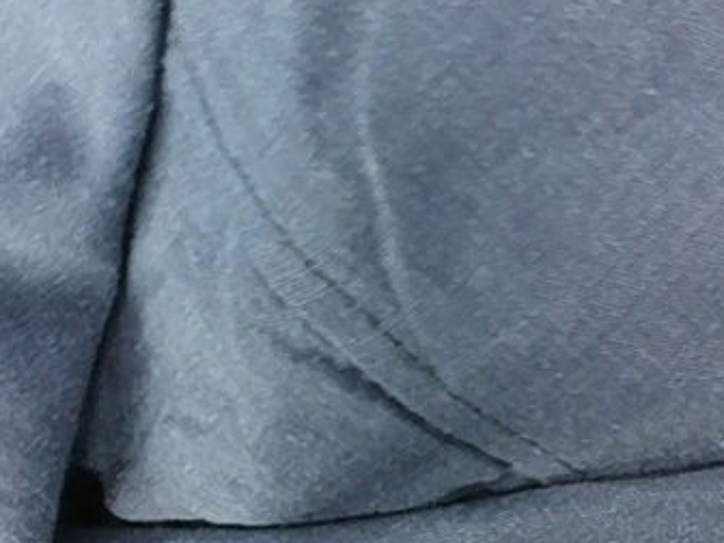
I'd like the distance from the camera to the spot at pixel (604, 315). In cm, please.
8.7 centimeters.
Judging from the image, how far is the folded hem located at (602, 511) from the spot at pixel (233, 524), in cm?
5.3 centimeters.
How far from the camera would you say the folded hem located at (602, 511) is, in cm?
8.8 centimeters.
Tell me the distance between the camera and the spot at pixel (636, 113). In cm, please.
8.1 centimeters.
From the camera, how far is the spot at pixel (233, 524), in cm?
10.5 centimeters.
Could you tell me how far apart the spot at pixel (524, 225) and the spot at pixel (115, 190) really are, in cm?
5.8 centimeters.
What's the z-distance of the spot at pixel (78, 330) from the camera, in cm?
10.7 centimeters.
